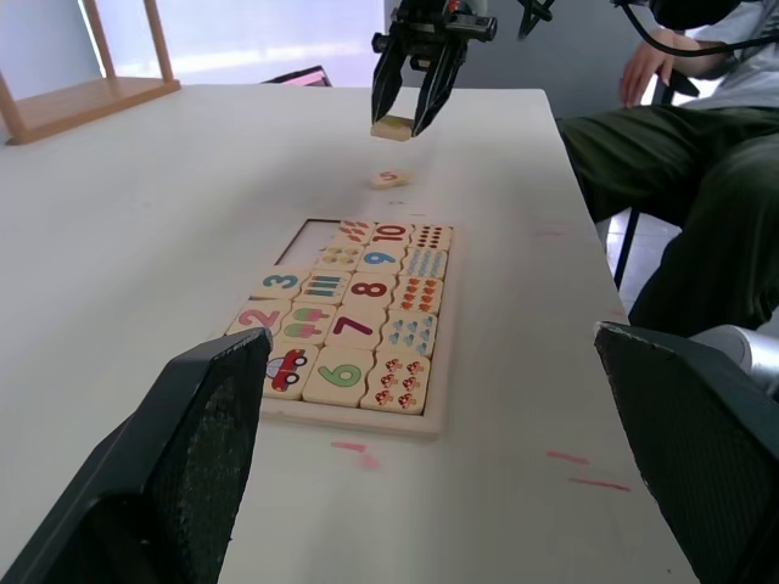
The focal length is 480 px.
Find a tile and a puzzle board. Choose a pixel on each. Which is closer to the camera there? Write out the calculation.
Tile: pixel (290, 361), depth: about 23.7 cm
Puzzle board: pixel (358, 319), depth: about 26.6 cm
Depths: 23.7 < 26.6
Closer: tile
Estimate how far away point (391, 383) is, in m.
0.224
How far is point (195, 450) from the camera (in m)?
0.065
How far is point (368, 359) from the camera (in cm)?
23.8
